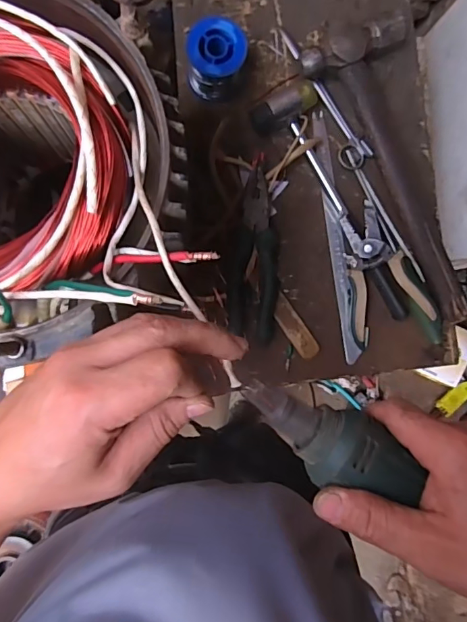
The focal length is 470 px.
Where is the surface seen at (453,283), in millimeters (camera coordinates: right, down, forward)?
(248, -31, 531)

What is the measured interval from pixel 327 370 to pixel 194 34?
394 mm

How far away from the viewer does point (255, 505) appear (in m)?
0.36

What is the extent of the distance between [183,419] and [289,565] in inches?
4.77

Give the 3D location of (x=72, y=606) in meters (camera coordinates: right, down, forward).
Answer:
(-0.101, 0.186, 0.297)

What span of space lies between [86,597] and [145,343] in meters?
0.19

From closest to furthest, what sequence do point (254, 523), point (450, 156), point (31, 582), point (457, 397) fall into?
point (254, 523) → point (31, 582) → point (450, 156) → point (457, 397)

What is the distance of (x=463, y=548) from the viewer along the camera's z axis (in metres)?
0.22

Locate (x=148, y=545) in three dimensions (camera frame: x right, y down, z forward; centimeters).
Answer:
(-5.8, 16.1, 32.5)

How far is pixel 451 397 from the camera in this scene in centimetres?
133.5

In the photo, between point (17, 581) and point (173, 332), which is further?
point (17, 581)

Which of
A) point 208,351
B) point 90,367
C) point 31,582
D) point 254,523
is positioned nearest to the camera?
point 90,367

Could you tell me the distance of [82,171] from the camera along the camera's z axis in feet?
0.87

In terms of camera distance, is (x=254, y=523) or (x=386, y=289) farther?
(x=386, y=289)

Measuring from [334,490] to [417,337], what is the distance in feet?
1.15

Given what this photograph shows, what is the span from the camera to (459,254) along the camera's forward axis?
25.26 inches

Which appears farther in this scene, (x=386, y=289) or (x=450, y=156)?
(x=450, y=156)

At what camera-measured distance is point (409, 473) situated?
25.3 centimetres

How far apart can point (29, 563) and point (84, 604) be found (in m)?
0.12

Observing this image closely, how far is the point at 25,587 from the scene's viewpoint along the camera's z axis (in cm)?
37.3

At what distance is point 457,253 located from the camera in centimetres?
64.8

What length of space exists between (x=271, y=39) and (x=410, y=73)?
0.569ft

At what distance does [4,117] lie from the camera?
0.36 m
